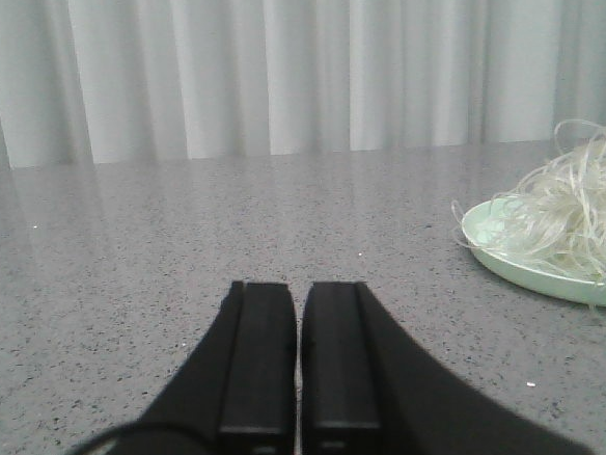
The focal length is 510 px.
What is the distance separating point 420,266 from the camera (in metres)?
0.39

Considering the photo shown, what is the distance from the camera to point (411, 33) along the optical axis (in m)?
0.75

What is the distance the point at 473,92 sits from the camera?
791 millimetres

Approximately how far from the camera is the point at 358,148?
0.79m

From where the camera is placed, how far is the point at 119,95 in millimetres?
797

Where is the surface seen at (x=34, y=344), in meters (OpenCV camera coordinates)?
(-0.168, 0.073, 0.326)

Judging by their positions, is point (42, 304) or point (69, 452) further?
point (42, 304)

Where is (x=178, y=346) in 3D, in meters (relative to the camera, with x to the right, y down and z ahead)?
(-0.075, 0.071, 0.312)

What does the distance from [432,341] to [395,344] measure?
8.95 inches

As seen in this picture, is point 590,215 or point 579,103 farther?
point 579,103

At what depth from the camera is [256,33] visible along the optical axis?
0.76 metres

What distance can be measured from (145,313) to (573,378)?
0.26 meters

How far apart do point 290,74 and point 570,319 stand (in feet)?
1.86

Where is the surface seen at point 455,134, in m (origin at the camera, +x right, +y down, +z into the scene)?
(0.236, -0.144, 0.787)

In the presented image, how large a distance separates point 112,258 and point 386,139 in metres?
0.49

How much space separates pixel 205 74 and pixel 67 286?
1.542 ft

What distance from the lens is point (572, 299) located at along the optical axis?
0.33 m

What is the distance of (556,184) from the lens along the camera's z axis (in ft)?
1.18

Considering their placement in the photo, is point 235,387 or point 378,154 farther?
point 378,154

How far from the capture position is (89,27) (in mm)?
753

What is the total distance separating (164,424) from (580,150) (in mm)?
367

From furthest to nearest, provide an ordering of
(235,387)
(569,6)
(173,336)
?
(569,6) > (173,336) > (235,387)

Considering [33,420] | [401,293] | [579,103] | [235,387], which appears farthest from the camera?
[579,103]
